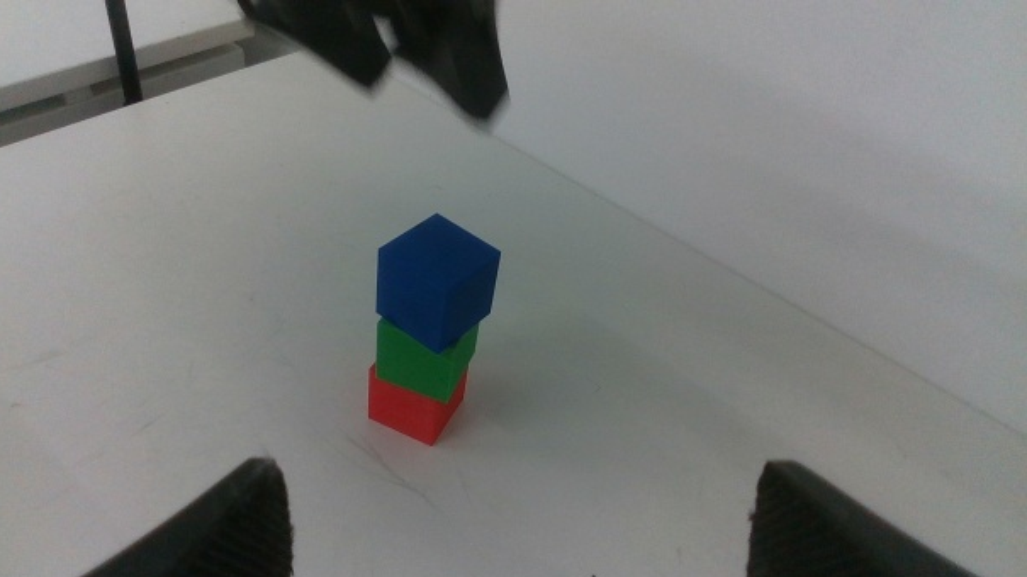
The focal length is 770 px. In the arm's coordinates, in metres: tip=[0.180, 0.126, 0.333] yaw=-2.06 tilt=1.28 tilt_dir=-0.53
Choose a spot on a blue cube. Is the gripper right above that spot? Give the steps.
Blue cube: at (437, 262)
Where the gripper would land: below the image
Error right in the image ~ -0.013 m
Error up in the image ~ 0.282 m
Image right, in the arm's axes = (cos(yaw), sin(yaw)) = (cos(-2.06), sin(-2.06)) = (-0.470, -0.883)
Image up, in the arm's axes = (-sin(yaw), cos(yaw)) = (0.883, -0.470)
Move = error right * image right + error up * image up = -0.013 * (-0.470, -0.883) + 0.282 * (0.883, -0.470) = (0.255, -0.121) m
Goal = tip + move = (0.180, 0.126) + (0.255, -0.121) = (0.435, 0.005) m
Distance to move = sqrt(0.255**2 + (-0.121)**2) = 0.282 m
Lined up (within 0.02 m)? 0.282 >= 0.02, so no
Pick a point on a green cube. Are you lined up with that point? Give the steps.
Green cube: at (413, 367)
Where the gripper would land: below the image
Error right in the image ~ -0.020 m
Error up in the image ~ 0.283 m
Image right, in the arm's axes = (cos(yaw), sin(yaw)) = (cos(-2.06), sin(-2.06)) = (-0.470, -0.883)
Image up, in the arm's axes = (-sin(yaw), cos(yaw)) = (0.883, -0.470)
Move = error right * image right + error up * image up = -0.020 * (-0.470, -0.883) + 0.283 * (0.883, -0.470) = (0.259, -0.115) m
Goal = tip + move = (0.180, 0.126) + (0.259, -0.115) = (0.439, 0.011) m
Distance to move = sqrt(0.259**2 + (-0.115)**2) = 0.283 m
Lined up (within 0.02 m)? 0.283 >= 0.02, so no
